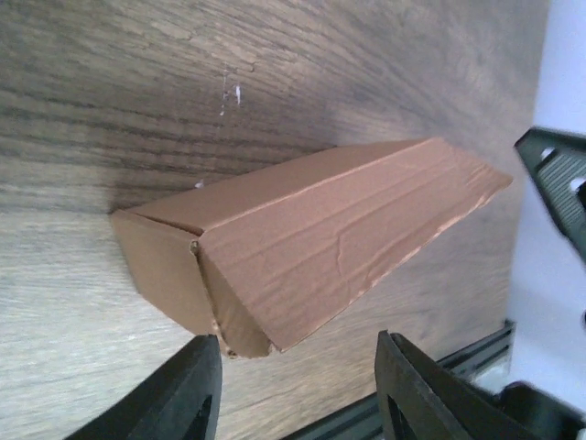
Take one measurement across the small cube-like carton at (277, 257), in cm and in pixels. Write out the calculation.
Real size ≈ 20.3 cm
Opposite edges: (144, 297), (492, 195)
Size in pixels = √((492 − 144)² + (297 − 195)²) = 363 px
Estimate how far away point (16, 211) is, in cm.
16.0
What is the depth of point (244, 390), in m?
0.262
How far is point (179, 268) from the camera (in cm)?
13.9
